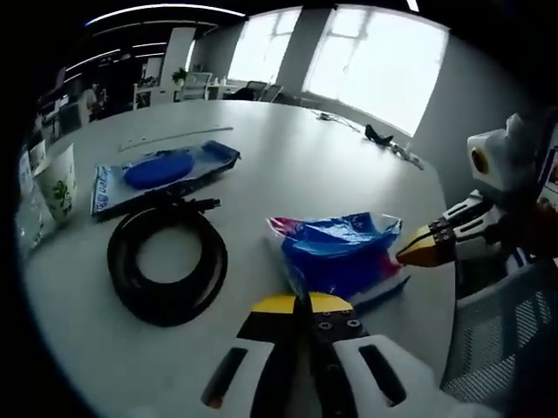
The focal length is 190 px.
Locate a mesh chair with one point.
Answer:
[497,340]

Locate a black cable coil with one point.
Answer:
[166, 261]

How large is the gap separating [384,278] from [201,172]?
0.786 ft

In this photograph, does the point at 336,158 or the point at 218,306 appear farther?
the point at 336,158

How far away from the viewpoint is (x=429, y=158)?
155.1 cm

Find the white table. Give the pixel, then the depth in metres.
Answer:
(305, 157), 0.371 metres

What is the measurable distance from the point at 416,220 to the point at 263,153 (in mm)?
320

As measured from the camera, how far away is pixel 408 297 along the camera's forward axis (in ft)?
0.513

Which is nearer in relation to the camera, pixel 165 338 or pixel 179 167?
pixel 165 338

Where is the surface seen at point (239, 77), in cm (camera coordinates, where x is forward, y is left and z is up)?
(296.8, 121.3, 290.8)

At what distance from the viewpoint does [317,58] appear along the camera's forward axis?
6.453 ft

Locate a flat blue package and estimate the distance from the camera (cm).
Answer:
(161, 170), 18.7 cm

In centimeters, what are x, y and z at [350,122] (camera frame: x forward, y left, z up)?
(143.9, -48.2, 82.2)

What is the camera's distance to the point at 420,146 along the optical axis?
1582 millimetres

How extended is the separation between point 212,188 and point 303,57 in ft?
9.839

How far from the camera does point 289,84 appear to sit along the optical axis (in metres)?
2.395

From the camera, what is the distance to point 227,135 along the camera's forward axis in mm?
364

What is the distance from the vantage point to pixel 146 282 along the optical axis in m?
0.092

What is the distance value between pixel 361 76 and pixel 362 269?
99.39 inches

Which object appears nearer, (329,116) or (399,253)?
(399,253)

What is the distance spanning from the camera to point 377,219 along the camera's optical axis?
7.86 inches
